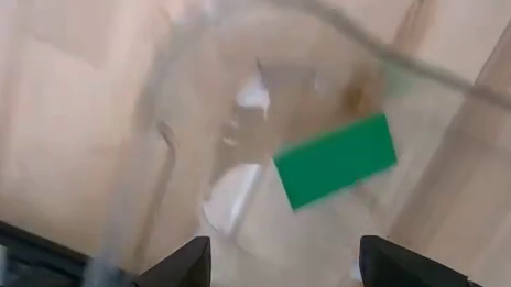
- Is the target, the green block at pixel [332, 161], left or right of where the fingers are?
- right
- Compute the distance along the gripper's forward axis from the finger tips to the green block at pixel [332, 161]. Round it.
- about 0.08 m
